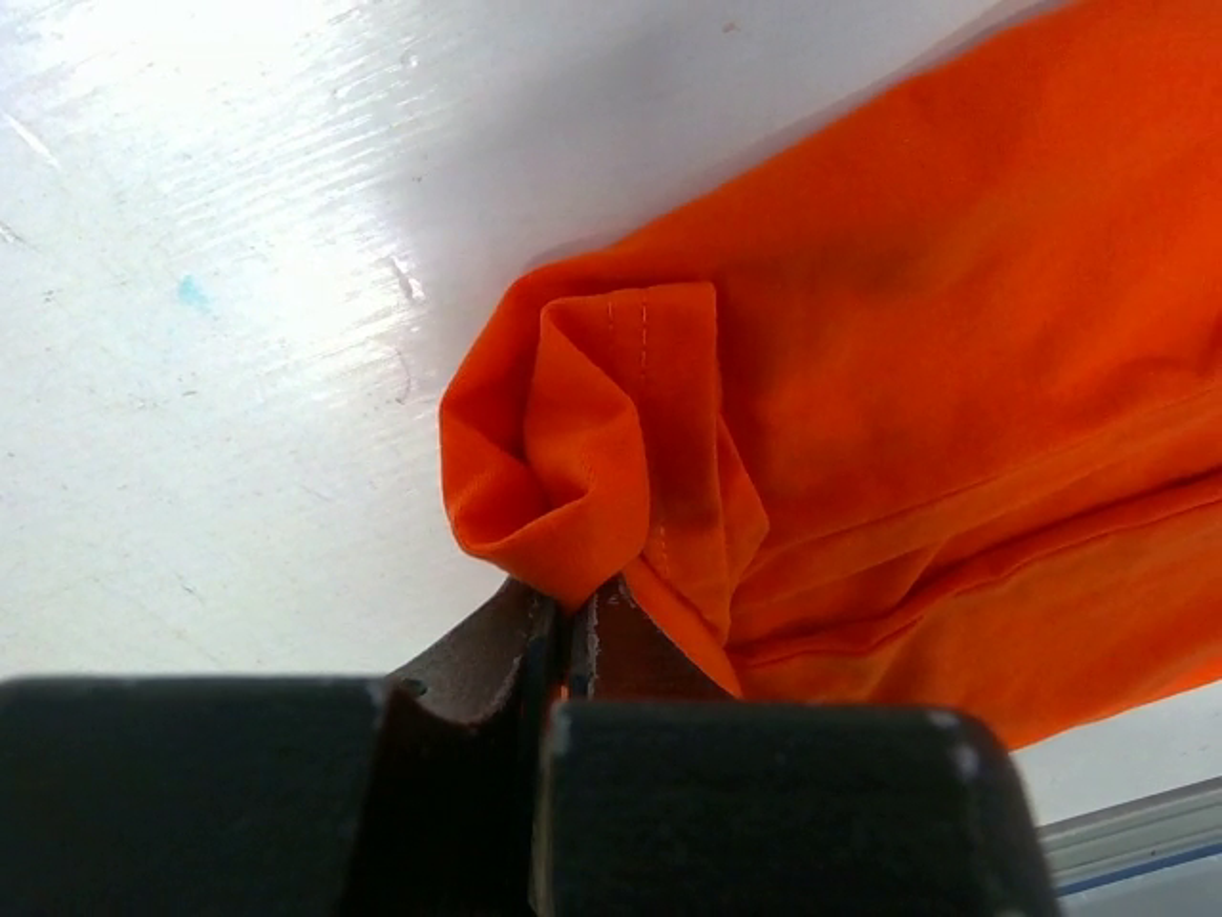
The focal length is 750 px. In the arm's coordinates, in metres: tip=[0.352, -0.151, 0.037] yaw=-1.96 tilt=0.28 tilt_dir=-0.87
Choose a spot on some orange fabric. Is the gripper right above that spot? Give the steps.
Orange fabric: pixel (875, 411)
Spot straight below the gripper: (568, 474)
Gap right in the picture ≈ 0.069 m
Gap up in the picture ≈ 0.014 m
Picture right, in the arm's axes = (cos(yaw), sin(yaw)) = (cos(-1.96), sin(-1.96)) = (-0.379, -0.925)
Picture up, in the arm's axes = (-sin(yaw), cos(yaw)) = (0.925, -0.379)
Move = gap right × picture right + gap up × picture up = 0.069 × (-0.379, -0.925) + 0.014 × (0.925, -0.379) = (-0.013, -0.069) m
Target = tip + move = (0.352, -0.151) + (-0.013, -0.069) = (0.339, -0.220) m
Length of the move = √((-0.013)² + (-0.069)²) = 0.070 m
Lined up (within 0.02 m)? 0.070 ≥ 0.02, so no
